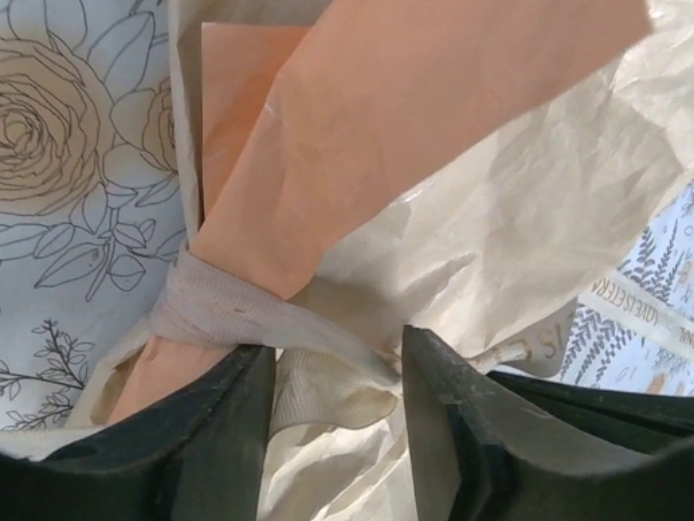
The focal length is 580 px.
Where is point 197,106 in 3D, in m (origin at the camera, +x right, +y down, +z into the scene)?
(-0.036, -0.037, 0.139)

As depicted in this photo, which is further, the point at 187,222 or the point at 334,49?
the point at 187,222

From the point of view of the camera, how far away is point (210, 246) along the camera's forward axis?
0.133m

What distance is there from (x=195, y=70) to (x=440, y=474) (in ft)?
0.344

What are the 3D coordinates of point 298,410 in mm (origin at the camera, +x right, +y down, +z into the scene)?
(-12, 39, 148)

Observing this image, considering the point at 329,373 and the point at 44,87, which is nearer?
the point at 44,87

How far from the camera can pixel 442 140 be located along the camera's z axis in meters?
0.109

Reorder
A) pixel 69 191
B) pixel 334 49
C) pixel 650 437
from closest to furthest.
pixel 334 49 < pixel 69 191 < pixel 650 437

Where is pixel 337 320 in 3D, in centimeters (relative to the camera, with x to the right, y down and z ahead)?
(-0.2, 1.5, 14.5)

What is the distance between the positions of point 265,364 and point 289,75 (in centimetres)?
6.4

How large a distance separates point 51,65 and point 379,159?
75 millimetres

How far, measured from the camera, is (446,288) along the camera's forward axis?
0.499 ft

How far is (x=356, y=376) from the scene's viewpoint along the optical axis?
151 mm

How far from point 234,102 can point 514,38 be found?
65 millimetres

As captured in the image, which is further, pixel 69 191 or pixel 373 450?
pixel 373 450

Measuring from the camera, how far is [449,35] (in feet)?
0.334

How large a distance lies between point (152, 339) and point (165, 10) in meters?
0.082

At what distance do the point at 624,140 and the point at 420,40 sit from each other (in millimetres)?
76

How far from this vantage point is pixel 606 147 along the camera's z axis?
0.150m

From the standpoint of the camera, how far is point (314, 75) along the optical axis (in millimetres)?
116

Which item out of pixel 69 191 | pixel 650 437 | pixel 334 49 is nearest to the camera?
pixel 334 49

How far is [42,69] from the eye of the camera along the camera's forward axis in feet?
0.409

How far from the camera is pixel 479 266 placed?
0.506ft
